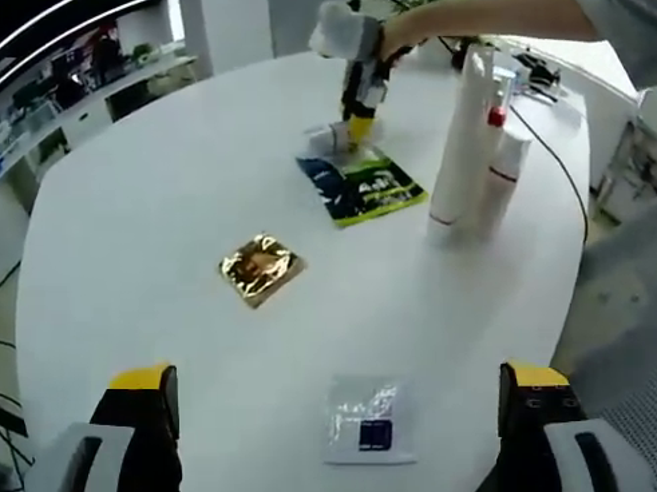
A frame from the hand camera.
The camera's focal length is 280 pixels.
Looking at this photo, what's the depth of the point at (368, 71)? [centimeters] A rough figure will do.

31

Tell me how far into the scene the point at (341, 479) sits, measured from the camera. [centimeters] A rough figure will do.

14

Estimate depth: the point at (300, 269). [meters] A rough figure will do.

0.26

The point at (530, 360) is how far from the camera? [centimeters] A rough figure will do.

18

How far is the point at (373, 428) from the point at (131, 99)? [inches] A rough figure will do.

125

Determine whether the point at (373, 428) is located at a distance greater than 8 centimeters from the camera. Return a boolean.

True

